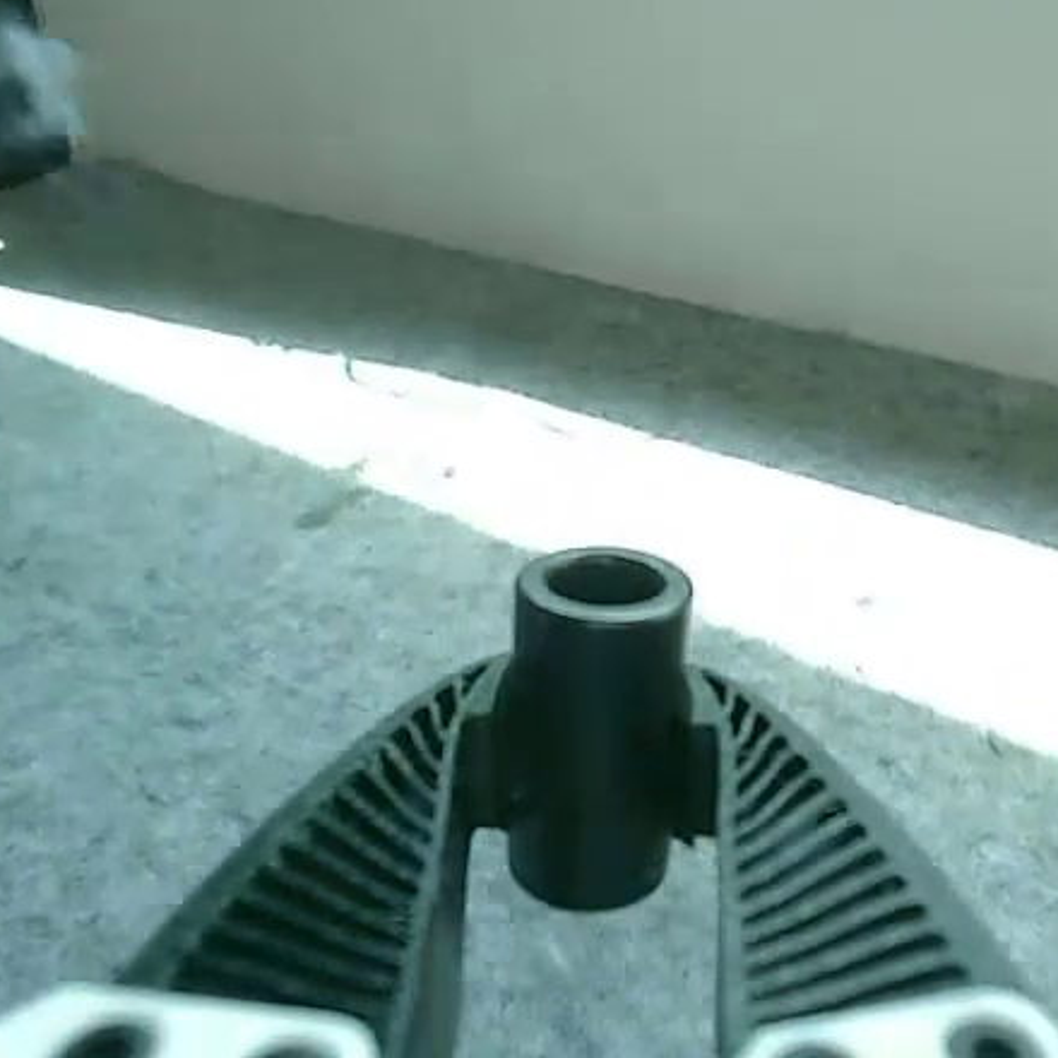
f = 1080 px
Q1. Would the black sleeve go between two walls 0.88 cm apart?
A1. no

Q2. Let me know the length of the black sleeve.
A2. 3.9 cm

